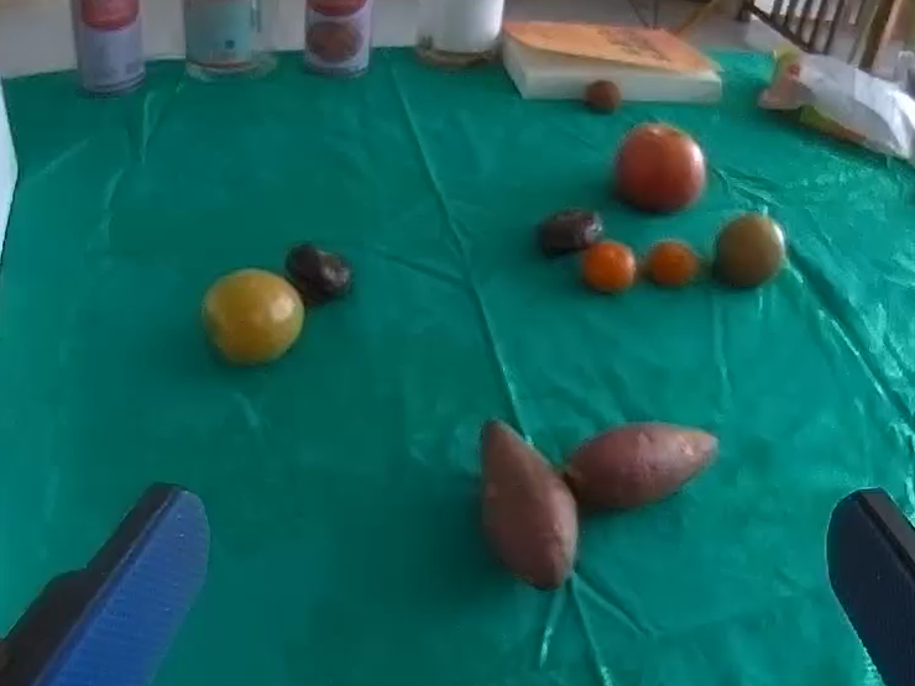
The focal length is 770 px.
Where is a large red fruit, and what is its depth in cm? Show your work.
Position in the image: (662, 168)
Endpoints: (615, 168), (705, 168)
Size in pixels = 705 - 615 = 90 px
True size ≈ 6.5 cm
Depth = focal length · true size / size in pixels = 770 · 6.5 / 90 = 55.6 cm
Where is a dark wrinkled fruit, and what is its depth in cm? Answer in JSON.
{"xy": [319, 275], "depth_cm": 41.6}
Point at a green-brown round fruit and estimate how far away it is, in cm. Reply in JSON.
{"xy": [752, 246], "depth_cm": 48.3}
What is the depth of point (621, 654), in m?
0.287
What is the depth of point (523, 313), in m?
0.449
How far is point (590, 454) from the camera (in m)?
0.328
